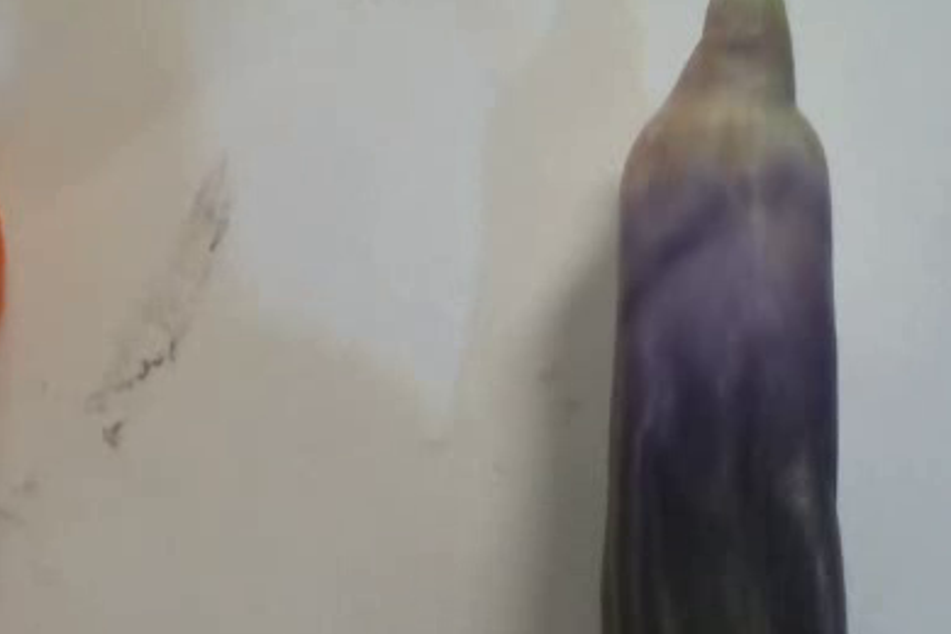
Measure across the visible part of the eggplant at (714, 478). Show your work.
Actual size ≈ 2.6 cm
Edges: (610, 486), (834, 469)
Apparent size = √((834 - 610)² + (486 - 469)²) = 225 px
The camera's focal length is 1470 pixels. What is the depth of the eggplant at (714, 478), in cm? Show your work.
Distance from the camera = focal length × actual size / apparent size = 1470 × 2.6 / 225 = 17.0 cm
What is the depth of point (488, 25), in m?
0.25
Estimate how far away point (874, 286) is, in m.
0.25
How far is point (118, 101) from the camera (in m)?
0.25
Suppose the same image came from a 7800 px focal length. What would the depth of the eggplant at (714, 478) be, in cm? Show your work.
Distance from the camera = focal length × actual size / apparent size = 7800 × 2.6 / 225 = 90.1 cm
